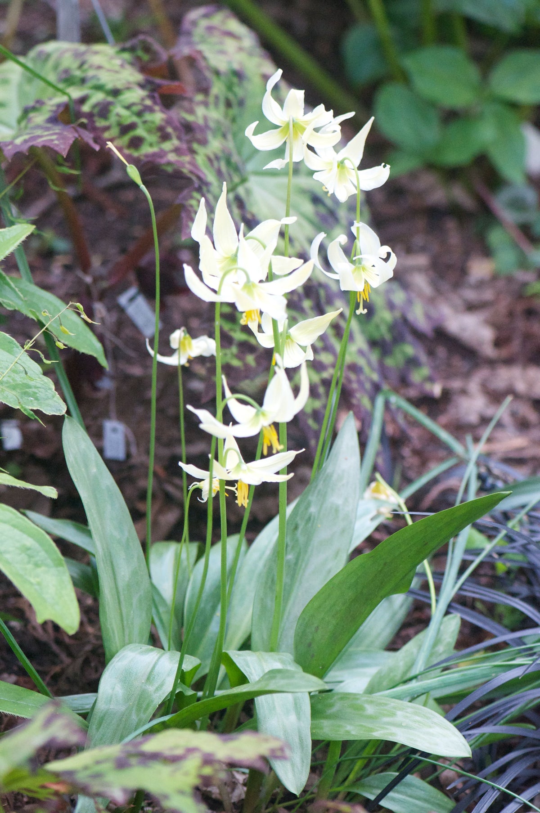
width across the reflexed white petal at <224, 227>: 1.1 cm
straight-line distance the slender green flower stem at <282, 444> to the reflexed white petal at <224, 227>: 12.2 cm
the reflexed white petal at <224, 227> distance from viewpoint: 45.3 cm
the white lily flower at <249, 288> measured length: 5.5 cm
